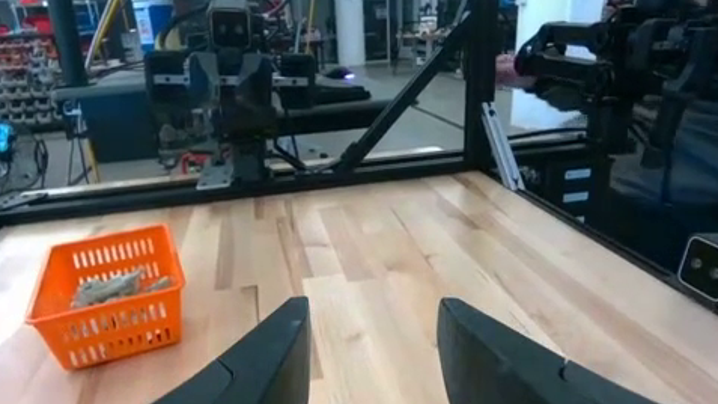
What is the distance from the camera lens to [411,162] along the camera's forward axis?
757mm

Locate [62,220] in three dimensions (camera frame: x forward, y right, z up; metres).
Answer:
(0.636, -0.403, -0.025)

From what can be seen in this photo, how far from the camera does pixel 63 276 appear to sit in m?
0.425

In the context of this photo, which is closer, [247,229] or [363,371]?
[363,371]

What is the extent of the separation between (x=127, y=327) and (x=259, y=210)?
30.4 centimetres

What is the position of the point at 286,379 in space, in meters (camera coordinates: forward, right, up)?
(0.074, -0.011, -0.028)

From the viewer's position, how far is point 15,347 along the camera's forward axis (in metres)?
0.386

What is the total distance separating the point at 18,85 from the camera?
3139 mm

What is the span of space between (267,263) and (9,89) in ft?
11.569

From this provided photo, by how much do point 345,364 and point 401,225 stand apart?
246 mm

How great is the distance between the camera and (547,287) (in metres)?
0.453

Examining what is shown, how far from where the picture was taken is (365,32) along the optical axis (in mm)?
3632

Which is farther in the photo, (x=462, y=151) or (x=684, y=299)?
(x=462, y=151)

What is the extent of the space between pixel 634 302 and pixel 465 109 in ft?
1.383

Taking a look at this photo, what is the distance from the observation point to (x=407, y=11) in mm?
3625

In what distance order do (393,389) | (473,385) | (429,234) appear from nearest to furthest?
(473,385), (393,389), (429,234)

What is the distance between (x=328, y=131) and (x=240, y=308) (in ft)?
1.663

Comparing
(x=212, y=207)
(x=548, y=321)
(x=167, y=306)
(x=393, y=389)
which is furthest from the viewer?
(x=212, y=207)

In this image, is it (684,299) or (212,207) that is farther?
(212,207)

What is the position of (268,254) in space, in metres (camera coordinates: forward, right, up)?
(0.531, -0.100, -0.058)

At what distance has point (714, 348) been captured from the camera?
0.368 meters

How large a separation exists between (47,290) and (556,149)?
2.388 feet

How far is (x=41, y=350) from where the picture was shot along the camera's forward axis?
15.03 inches
